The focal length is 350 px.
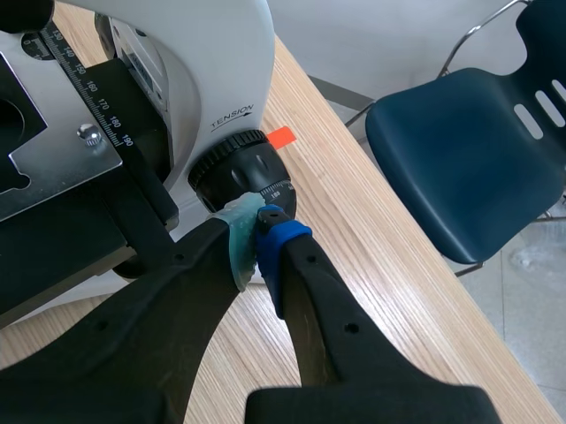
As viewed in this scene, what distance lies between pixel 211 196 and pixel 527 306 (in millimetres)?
1479

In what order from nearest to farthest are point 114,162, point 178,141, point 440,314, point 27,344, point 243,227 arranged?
point 243,227
point 114,162
point 178,141
point 27,344
point 440,314

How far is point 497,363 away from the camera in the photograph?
0.36 meters

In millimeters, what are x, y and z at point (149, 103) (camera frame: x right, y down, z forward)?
(-69, -53, 172)

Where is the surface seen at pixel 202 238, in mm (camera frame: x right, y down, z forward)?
(-25, 8, 100)

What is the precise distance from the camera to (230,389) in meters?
0.28

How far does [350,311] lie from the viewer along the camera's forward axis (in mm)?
72

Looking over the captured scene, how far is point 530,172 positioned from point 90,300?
39.05 inches

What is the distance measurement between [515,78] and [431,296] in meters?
0.83

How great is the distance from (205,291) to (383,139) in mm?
752

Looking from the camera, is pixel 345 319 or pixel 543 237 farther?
pixel 543 237

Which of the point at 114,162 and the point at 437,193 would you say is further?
the point at 437,193

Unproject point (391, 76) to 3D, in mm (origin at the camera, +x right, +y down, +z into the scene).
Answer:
(342, -446, 1144)

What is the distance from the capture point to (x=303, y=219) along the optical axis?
1.156ft

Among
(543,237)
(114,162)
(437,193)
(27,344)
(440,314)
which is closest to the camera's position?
(114,162)

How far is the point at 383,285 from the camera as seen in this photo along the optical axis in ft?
1.16

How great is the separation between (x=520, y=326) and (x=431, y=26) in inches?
42.51

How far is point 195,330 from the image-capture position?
0.09 metres

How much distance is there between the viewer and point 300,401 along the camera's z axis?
0.149 feet

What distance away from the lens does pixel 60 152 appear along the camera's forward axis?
0.13 m

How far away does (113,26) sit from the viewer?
0.17 meters

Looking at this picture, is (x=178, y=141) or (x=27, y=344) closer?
(x=178, y=141)

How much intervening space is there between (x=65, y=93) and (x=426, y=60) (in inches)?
44.11
